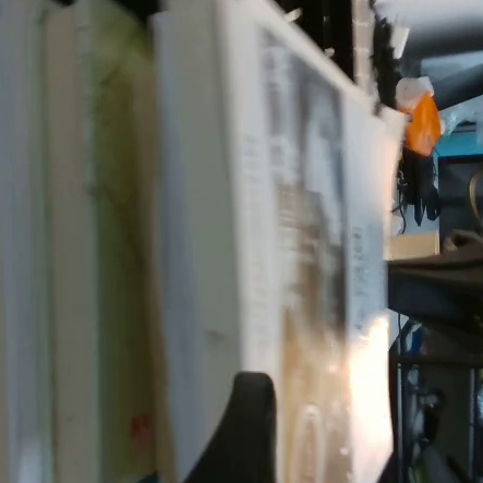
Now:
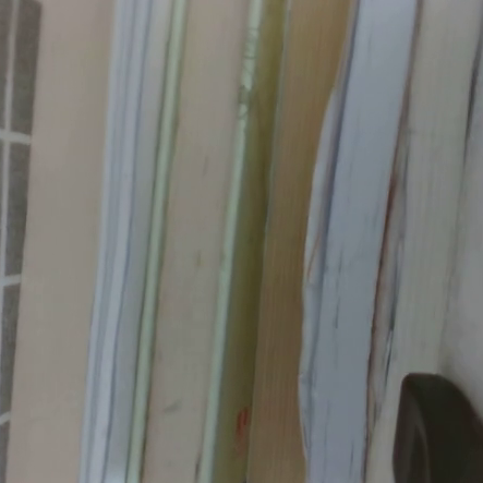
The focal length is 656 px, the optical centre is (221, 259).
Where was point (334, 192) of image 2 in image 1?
[168, 246]
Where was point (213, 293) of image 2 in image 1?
[88, 329]
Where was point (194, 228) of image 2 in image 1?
[71, 284]
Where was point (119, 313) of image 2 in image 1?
[24, 350]
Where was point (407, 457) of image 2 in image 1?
on the gripper
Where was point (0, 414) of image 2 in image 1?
out of view
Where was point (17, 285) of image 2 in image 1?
out of view
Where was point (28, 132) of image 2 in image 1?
out of view
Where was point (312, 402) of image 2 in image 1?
[175, 402]
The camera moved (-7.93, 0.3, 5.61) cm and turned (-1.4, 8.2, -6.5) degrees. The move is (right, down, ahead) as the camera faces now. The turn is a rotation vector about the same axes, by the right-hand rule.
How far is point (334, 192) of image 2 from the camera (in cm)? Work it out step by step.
Match in image 1: (168, 246)
Lens distortion: small
Corrected for the turn = (168, 246) rotated by (1.4, -8.2, 6.5) degrees = (75, 218)
Shift in x = 75 − 334 = -259 px
Pixels from centre = 75 − 221 = -146 px
Depth = (focal length × move right − pixels from centre × move ahead) / shift = (656 × (-7.93) − (-146) × 5.61) / (-259) = (-5202.08 − (-819.06)) / (-259) = -4383.02 / (-259) = 16.9 cm
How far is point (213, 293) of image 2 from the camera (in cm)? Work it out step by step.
Match in image 1: (88, 329)
Lens distortion: small
Corrected for the turn = (88, 329) rotated by (1.4, -8.2, 6.5) degrees = (-19, 294)
Shift in x = -19 − 213 = -232 px
Pixels from centre = -19 − 221 = -240 px
Depth = (focal length × move right − pixels from centre × move ahead) / shift = (656 × (-7.93) − (-240) × 5.61) / (-232) = (-5202.08 − (-1346.4)) / (-232) = -3855.68 / (-232) = 16.6 cm
